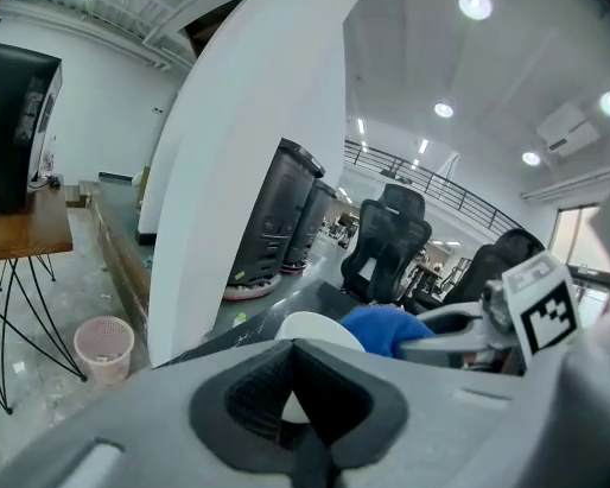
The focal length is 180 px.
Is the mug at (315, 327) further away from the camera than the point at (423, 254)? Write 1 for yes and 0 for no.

0

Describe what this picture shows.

A wide-angle view from a gripper shows a white cup and a blue object in front of it, with black office chairs, dark machines, a wooden desk and a waste basket in a bright room with a railed upper level.

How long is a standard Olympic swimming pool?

A standard Olympic swimming pool is 50 metres long.

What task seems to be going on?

A gripper seems to be reaching for or handling a white cup on a table, with a blue object next to it.

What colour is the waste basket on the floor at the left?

Light pink

